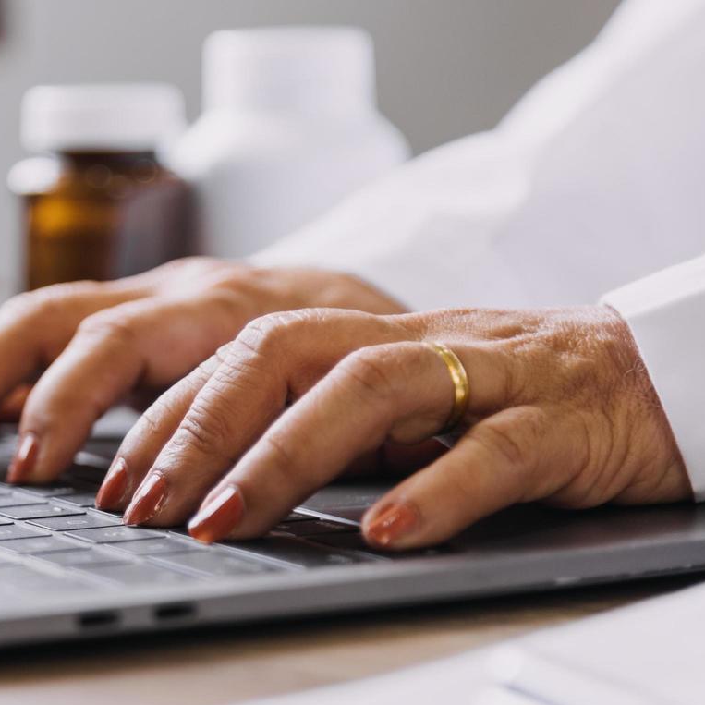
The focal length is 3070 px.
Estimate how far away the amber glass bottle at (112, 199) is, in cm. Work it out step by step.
Edge pixels: (101, 84), (101, 280)
Actual size ≈ 7.0 cm
Apparent size = 280 - 84 = 196 px
Depth = focal length × actual size / apparent size = 3070 × 7.0 / 196 = 109.6 cm
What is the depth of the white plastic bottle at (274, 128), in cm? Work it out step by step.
Edge pixels: (171, 149), (409, 149)
Actual size ≈ 8.9 cm
Apparent size = 409 - 171 = 238 px
Depth = focal length × actual size / apparent size = 3070 × 8.9 / 238 = 114.8 cm
